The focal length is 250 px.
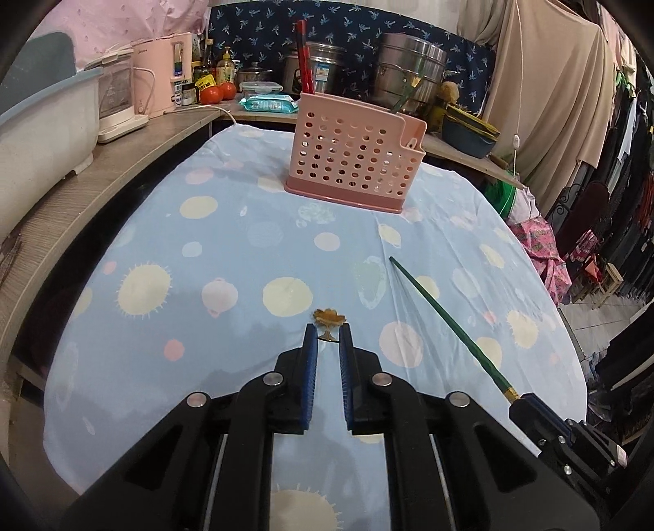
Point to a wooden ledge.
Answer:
(94, 184)

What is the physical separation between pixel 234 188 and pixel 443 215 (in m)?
0.348

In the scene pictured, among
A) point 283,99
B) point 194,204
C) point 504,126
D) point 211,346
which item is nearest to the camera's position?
point 211,346

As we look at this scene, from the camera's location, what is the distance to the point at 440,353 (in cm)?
21.8

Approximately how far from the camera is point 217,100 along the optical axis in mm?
672

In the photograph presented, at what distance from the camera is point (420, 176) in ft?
1.724

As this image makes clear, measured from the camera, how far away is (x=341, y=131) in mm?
294

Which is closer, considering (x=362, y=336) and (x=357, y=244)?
(x=362, y=336)

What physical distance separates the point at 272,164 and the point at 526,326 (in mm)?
476

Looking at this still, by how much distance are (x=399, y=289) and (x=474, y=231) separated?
0.789 ft

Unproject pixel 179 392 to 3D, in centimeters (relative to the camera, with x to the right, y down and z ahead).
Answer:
(-11.3, 9.7, 14.9)

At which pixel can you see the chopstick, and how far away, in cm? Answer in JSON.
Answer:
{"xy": [456, 328], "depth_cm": 23.1}

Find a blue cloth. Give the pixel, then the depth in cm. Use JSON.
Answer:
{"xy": [245, 262], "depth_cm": 25.0}

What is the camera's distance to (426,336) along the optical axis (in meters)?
0.229

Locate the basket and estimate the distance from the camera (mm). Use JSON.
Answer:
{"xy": [354, 157], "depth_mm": 315}

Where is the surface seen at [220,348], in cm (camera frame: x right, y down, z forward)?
(-8.7, 6.8, 18.3)

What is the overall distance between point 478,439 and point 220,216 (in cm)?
31.9

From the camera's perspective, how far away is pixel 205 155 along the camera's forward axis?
15.66 inches

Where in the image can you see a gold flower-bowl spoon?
(328, 317)

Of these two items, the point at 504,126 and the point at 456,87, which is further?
the point at 504,126

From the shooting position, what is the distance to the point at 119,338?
0.159 metres

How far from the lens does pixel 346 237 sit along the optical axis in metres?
0.308
